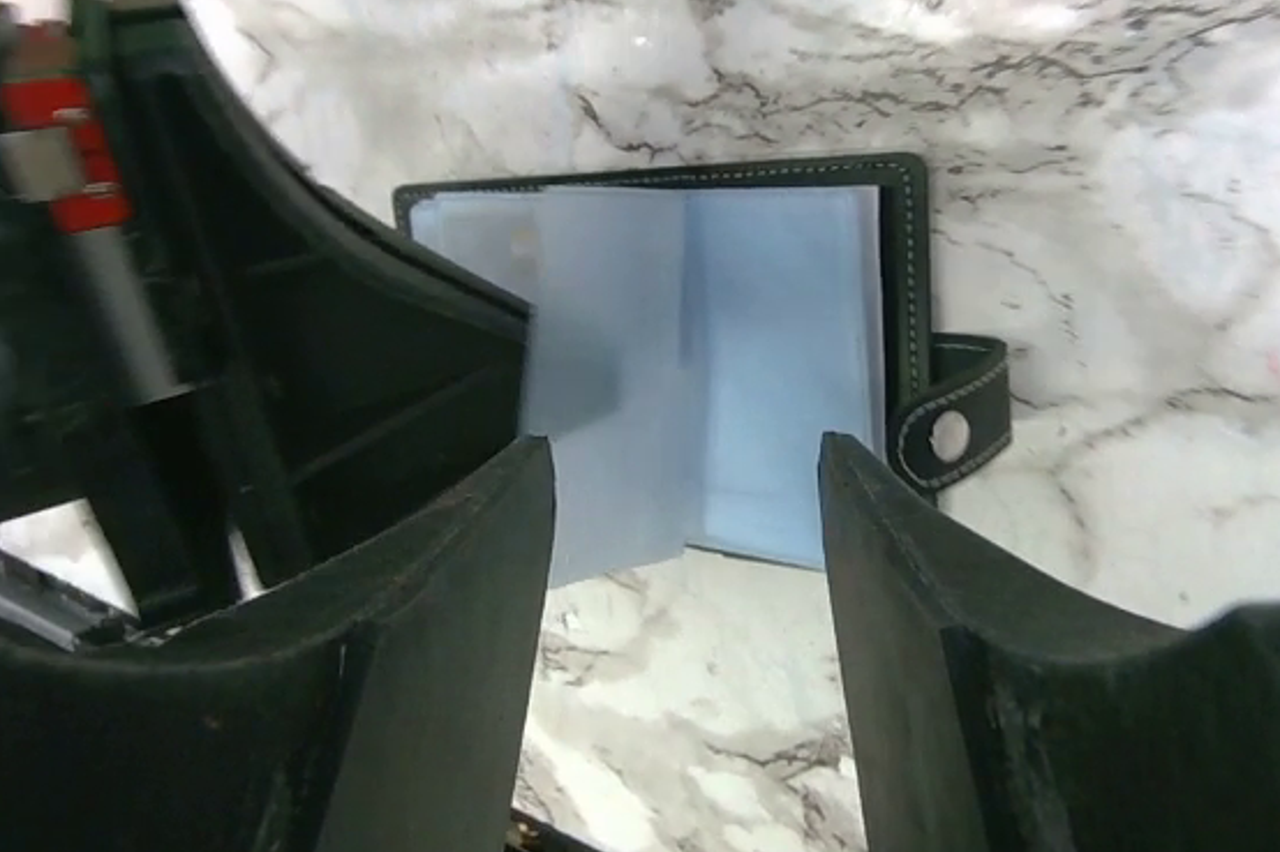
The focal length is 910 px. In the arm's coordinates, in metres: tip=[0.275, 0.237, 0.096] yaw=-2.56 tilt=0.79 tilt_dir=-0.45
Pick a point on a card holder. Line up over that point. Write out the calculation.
Card holder: at (948, 402)
Where the gripper would land: (828, 366)
Offset right in the image ≈ 0.032 m
Offset up in the image ≈ 0.001 m
Image right, in the arm's axes = (cos(yaw), sin(yaw)) = (cos(-2.56), sin(-2.56)) = (-0.836, -0.549)
Image up, in the arm's axes = (-sin(yaw), cos(yaw)) = (0.549, -0.836)
Move = offset right × image right + offset up × image up = 0.032 × (-0.836, -0.549) + 0.001 × (0.549, -0.836) = (-0.026, -0.018) m
Goal = tip + move = (0.275, 0.237) + (-0.026, -0.018) = (0.249, 0.219) m
Distance to move = √((-0.026)² + (-0.018)²) = 0.032 m
Lined up before moving (within 0.02 m)? 0.032 ≥ 0.02, so no
